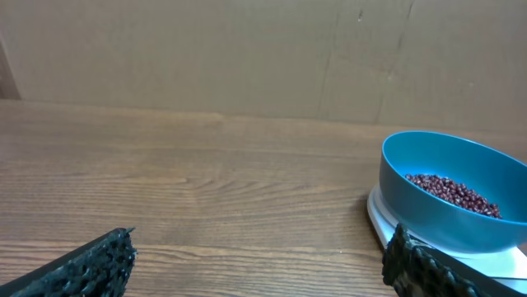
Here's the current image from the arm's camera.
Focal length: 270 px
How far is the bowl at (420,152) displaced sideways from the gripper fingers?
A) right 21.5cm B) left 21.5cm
A) right 21.5cm
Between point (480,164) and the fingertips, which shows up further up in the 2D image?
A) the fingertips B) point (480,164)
B) point (480,164)
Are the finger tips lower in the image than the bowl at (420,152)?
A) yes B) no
A) yes
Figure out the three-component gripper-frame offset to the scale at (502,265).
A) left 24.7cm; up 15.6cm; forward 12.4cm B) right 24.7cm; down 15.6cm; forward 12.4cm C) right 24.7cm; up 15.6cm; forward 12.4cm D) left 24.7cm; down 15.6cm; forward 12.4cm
B) right 24.7cm; down 15.6cm; forward 12.4cm
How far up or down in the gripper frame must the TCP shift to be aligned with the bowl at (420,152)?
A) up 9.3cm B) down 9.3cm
B) down 9.3cm
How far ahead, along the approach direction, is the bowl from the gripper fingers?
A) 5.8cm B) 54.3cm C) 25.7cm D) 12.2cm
C) 25.7cm
